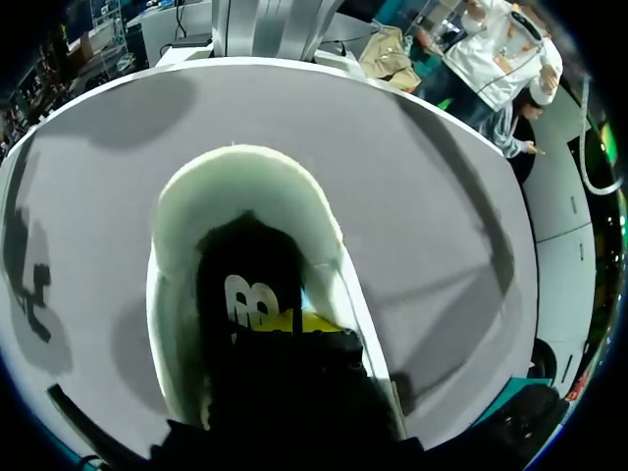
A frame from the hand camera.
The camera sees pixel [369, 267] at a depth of 17.1 centimeters.
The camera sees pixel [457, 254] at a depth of 21.0 centimeters.
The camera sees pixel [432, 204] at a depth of 21.6 centimeters.
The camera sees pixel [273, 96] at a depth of 19.5 centimeters.
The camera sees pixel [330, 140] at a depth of 19.6 centimeters.
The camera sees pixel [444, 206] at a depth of 22.3 centimeters.
